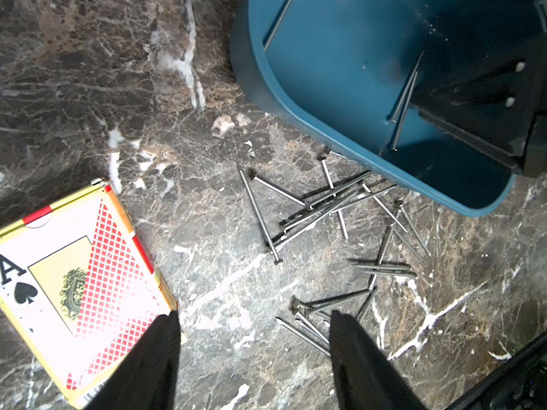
With respect to the gripper tips, the lateral displacement of the nails at (342, 206) is 7.1 cm to the right.
Measured along the approach axis, the fingertips are short of the nails at (342, 206) by 13.5 cm.
Along where the gripper points, the separation between its tips and the card box at (66, 284) is 4.5 cm.
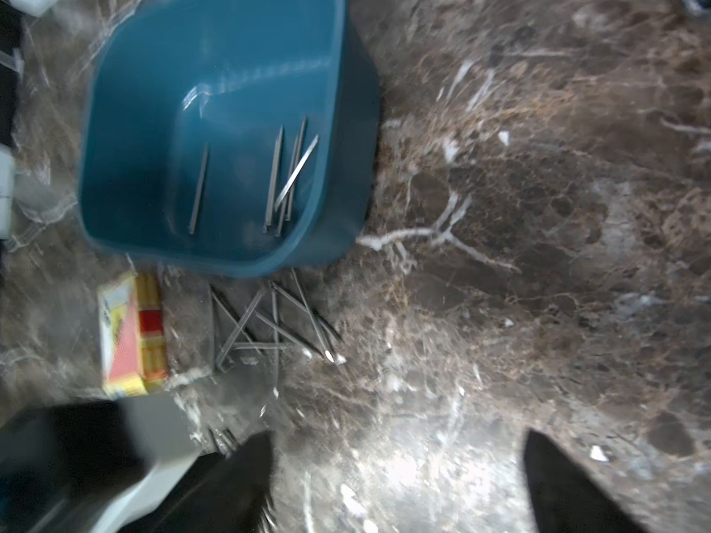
With respect to the gripper tips, the lateral displacement of the storage box at (340, 221) is 3.1 cm to the left.
Measured along the approach axis, the fingertips are short of the storage box at (340, 221) by 9.9 cm.
Along where the gripper points, the separation between its tips and the small red-and-yellow carton at (127, 332) is 16.4 cm.
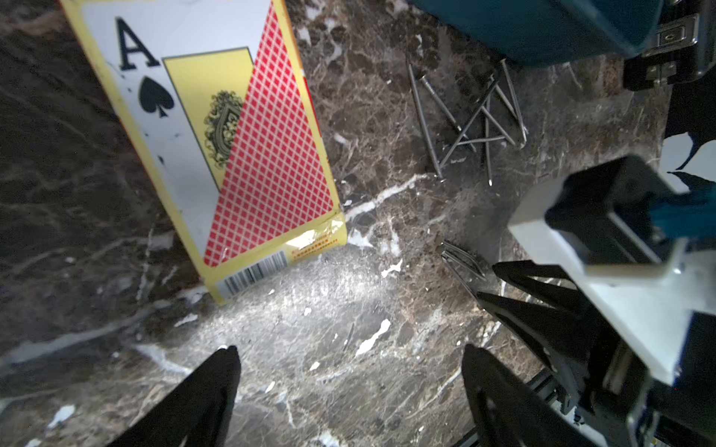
With respect to the gripper tips, the lateral displacement of the yellow cardboard playing-card box at (232, 135) is 4.5 cm to the left.
Measured along the approach axis, the fingertips are short of the yellow cardboard playing-card box at (232, 135) by 3.6 cm.
